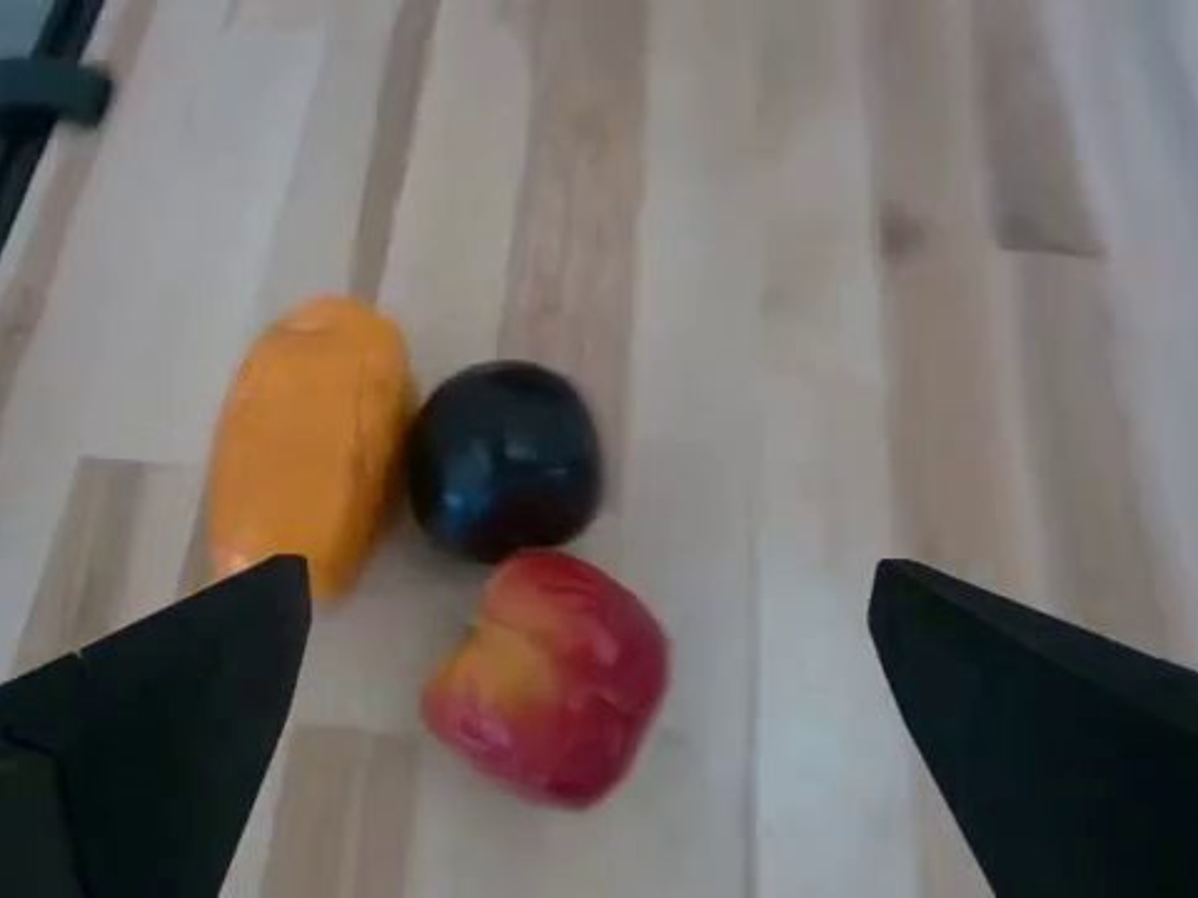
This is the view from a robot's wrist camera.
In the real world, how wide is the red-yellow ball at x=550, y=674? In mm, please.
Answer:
Looks like 49 mm.
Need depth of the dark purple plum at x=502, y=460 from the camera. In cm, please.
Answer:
Roughly 21.4 cm from the viewpoint.
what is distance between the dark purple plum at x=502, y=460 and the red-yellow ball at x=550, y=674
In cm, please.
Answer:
Around 5.6 cm.
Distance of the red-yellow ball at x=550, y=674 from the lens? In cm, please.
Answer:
The depth is 19.3 cm.
